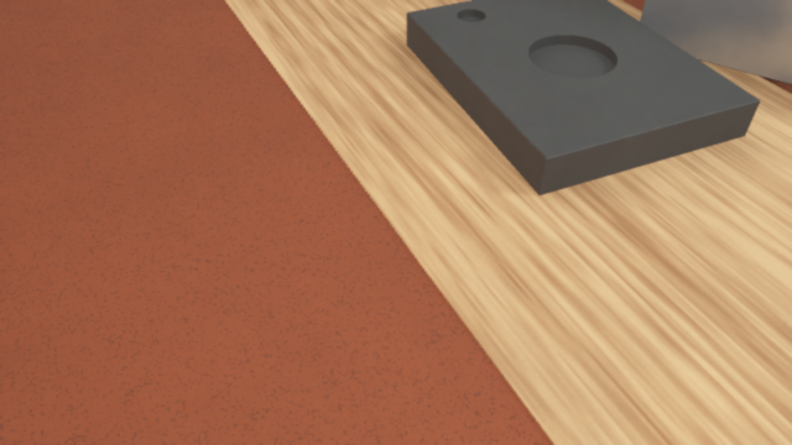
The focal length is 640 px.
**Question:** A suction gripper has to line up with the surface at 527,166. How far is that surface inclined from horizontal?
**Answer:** 90 deg

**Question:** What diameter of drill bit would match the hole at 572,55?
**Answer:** 4.1 cm

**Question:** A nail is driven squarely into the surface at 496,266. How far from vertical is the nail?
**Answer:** 0 deg

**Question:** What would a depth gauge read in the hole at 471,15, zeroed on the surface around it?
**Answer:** 0.4 cm

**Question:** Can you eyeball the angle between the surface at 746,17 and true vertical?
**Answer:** 0 deg

